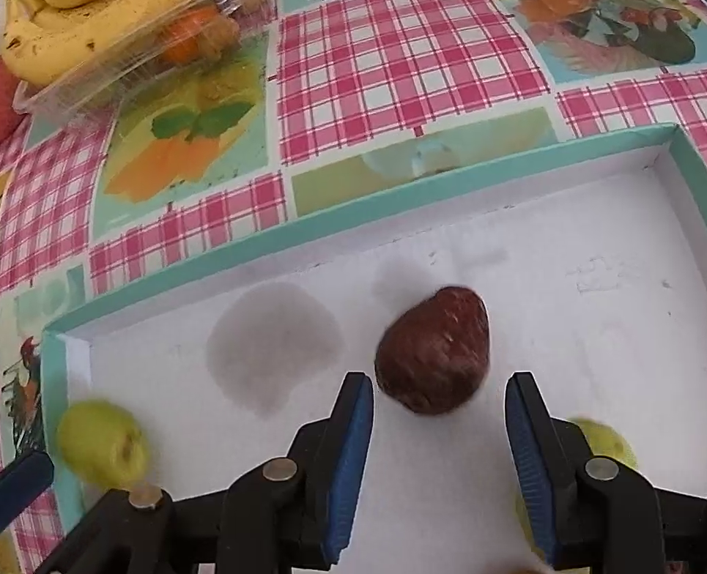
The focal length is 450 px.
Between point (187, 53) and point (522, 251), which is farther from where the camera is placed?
point (187, 53)

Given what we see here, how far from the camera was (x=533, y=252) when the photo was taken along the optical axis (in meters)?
0.159

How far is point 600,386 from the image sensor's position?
140 millimetres

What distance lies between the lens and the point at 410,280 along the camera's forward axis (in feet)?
0.557

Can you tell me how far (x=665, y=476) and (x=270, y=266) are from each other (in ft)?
0.565

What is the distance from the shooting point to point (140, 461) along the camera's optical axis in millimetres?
158

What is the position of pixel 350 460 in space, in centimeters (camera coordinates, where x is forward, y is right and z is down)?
(8.7, -0.2, 3.5)

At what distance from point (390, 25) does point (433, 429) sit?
0.201 m

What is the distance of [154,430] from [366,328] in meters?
0.110

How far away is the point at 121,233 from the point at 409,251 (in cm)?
15.3

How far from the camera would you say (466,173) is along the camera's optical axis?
146 mm

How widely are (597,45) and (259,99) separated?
0.567 ft

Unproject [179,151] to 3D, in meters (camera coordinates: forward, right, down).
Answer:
(0.221, -0.096, -0.070)

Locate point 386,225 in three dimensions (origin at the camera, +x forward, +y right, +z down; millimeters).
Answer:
(167, 12, -23)

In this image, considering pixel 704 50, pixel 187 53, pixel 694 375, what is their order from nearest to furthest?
1. pixel 694 375
2. pixel 704 50
3. pixel 187 53

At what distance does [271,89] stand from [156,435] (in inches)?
6.97

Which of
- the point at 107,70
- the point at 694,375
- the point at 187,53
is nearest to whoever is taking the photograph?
the point at 694,375

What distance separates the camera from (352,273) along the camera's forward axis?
177 millimetres

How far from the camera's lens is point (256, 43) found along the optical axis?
0.787ft

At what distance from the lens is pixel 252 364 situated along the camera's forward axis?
17.9 cm

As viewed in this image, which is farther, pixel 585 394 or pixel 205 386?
pixel 205 386

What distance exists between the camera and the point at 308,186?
0.190 metres
